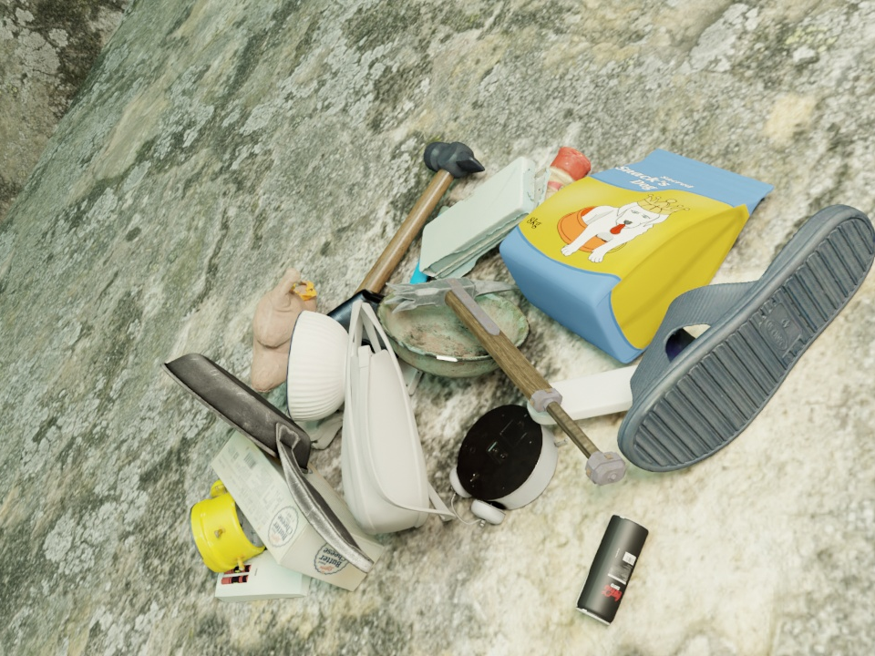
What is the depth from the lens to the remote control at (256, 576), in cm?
92.3
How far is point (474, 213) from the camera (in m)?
0.898
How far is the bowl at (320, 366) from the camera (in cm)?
88.3
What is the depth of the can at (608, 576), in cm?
65.6
